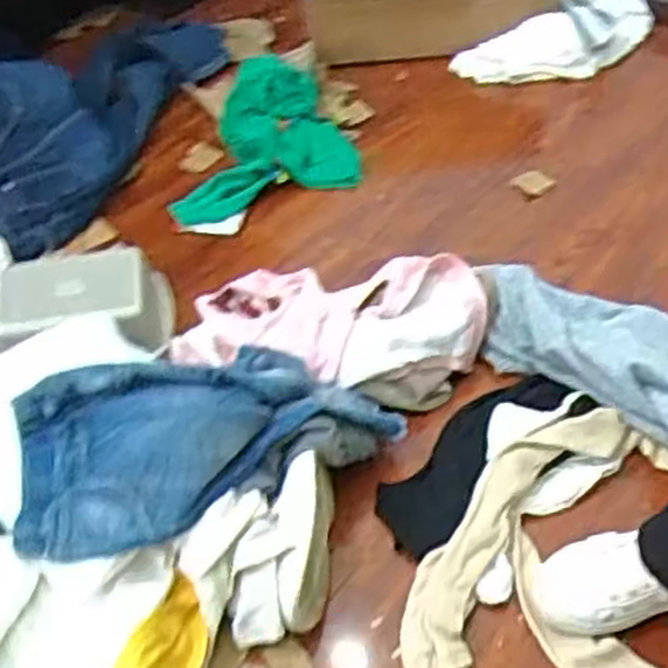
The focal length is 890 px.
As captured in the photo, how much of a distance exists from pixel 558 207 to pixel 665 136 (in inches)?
11.77

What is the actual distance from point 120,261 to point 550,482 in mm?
733

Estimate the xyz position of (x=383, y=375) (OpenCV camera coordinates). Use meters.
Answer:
(0.065, 0.055, 1.152)

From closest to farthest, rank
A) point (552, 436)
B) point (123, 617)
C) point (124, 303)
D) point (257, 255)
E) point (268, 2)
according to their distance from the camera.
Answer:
point (123, 617)
point (552, 436)
point (124, 303)
point (257, 255)
point (268, 2)

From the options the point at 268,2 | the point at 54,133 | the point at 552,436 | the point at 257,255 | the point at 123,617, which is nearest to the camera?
the point at 123,617

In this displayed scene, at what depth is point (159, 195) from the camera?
156.7 centimetres

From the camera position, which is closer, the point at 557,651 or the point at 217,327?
the point at 557,651

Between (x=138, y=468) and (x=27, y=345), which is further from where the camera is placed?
(x=27, y=345)

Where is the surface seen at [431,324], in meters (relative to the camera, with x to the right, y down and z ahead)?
(0.129, -0.012, 1.183)

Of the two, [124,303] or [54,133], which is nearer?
[124,303]

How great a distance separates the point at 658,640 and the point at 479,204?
0.80 metres

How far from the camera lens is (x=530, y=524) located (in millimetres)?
1021

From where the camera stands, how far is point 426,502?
3.304 ft

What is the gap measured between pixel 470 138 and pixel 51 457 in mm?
1029

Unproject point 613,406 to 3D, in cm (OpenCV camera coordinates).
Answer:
(34.3, 9.0, 107.8)

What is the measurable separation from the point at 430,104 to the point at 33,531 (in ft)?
3.90

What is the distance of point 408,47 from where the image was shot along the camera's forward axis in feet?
6.15

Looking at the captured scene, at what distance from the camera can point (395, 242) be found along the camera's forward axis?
142.6cm

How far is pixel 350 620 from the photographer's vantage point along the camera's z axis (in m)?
0.96

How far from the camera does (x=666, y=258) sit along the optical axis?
4.494 ft

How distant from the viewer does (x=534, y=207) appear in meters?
1.49

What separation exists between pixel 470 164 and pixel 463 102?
19.8 cm

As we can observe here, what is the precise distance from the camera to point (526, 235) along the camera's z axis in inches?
56.23
